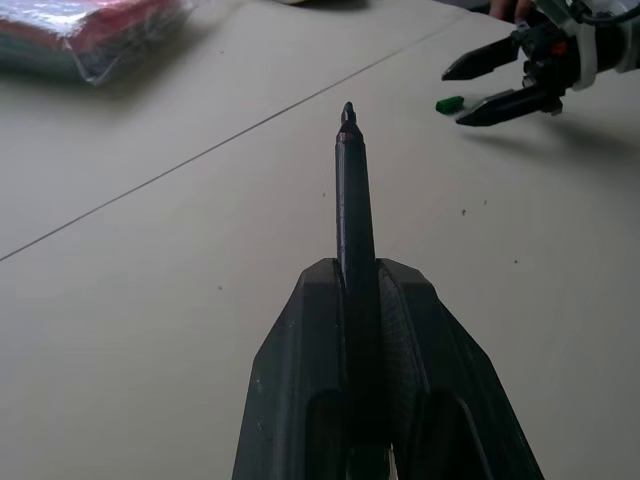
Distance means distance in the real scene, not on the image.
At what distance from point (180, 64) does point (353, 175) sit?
33.4cm

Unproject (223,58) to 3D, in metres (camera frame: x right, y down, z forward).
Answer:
(-0.095, -0.181, 0.387)

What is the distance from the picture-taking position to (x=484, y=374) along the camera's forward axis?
6.4 cm

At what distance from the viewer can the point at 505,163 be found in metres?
0.30

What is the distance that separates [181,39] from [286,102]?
0.17 metres

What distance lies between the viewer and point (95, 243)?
0.22 meters

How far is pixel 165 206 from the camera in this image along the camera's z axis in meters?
0.24

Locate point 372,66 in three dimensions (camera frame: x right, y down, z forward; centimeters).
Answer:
(5.3, -17.9, 40.0)

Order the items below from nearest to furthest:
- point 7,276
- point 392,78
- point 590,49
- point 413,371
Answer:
1. point 413,371
2. point 7,276
3. point 590,49
4. point 392,78

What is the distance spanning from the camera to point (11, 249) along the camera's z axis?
0.691 feet

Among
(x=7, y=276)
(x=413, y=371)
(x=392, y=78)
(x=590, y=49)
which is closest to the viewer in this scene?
(x=413, y=371)

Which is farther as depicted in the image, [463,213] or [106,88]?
[106,88]

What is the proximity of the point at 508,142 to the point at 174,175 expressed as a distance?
0.859 ft

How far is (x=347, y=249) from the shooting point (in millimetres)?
94

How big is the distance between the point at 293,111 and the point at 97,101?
0.16m

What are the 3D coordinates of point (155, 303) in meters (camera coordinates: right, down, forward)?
(-0.081, 0.031, 0.195)

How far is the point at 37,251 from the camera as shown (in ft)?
0.69

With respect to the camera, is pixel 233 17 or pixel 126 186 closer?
pixel 126 186

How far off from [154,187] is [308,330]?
219 millimetres

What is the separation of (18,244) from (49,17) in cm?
19.4

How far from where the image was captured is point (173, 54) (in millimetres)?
383

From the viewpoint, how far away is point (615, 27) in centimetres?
28.2
